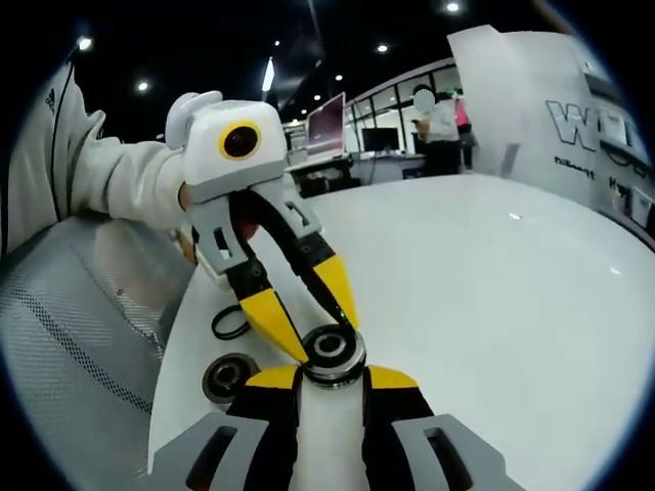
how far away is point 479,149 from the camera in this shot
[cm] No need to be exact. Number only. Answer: 168
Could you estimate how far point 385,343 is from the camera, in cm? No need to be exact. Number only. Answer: 14
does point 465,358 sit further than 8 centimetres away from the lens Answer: yes
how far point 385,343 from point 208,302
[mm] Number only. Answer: 198
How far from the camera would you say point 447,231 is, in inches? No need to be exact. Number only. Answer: 11
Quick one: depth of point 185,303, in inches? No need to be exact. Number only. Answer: 9
